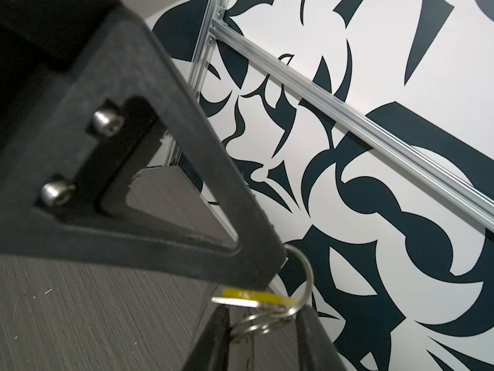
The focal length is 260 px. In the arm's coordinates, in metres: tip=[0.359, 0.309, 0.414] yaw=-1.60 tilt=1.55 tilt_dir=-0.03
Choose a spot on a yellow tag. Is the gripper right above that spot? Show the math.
Yellow tag: pixel (265, 297)
Spot straight below the gripper: (262, 317)
Gap right in the image ≈ -0.003 m
Gap up in the image ≈ 0.000 m
Image right, in the arm's axes = (cos(yaw), sin(yaw)) = (cos(-1.60), sin(-1.60)) = (-0.029, -1.000)
Image up, in the arm's axes = (-sin(yaw), cos(yaw)) = (1.000, -0.029)
Move = gap right · image right + gap up · image up = -0.003 · (-0.029, -1.000) + 0.000 · (1.000, -0.029) = (0.000, 0.003) m
Goal = tip + move = (0.359, 0.309) + (0.000, 0.003) = (0.359, 0.312) m
Length of the move = √(0.000² + 0.003²) = 0.003 m
Lined up (within 0.02 m)? 0.003 < 0.02, so yes
